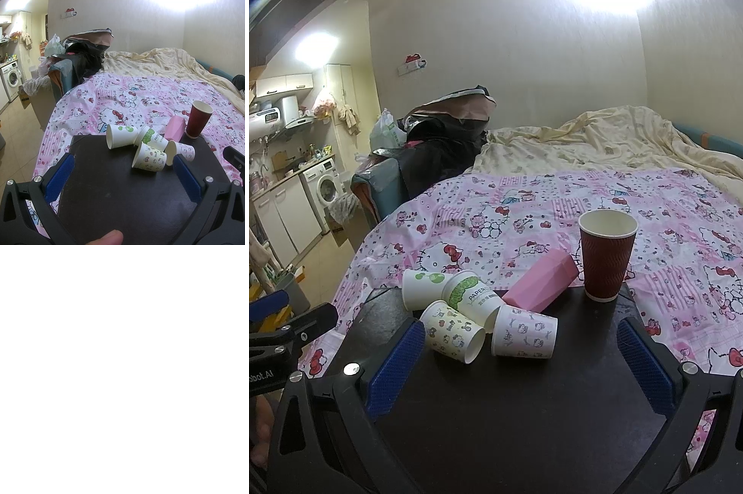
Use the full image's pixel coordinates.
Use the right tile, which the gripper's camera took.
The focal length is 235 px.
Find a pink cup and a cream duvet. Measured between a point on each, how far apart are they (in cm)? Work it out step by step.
Pink cup: pixel (541, 283), depth ≈ 33.3 cm
Cream duvet: pixel (606, 144), depth ≈ 117.6 cm
Gap in the image plane ≈ 80.8 cm
Depth gap = 117.6 - 33.3 = 84.3 cm
Distance = sqrt(gap in the image plane^2 + depth gap^2) = sqrt(80.8^2 + 84.3^2) = 116.8 cm
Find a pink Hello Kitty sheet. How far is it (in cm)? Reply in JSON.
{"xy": [701, 266], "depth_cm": 36.0}
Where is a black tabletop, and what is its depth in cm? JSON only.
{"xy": [530, 399], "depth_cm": 23.6}
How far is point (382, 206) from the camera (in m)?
0.581
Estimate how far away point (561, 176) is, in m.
0.857
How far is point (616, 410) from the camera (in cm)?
20.8
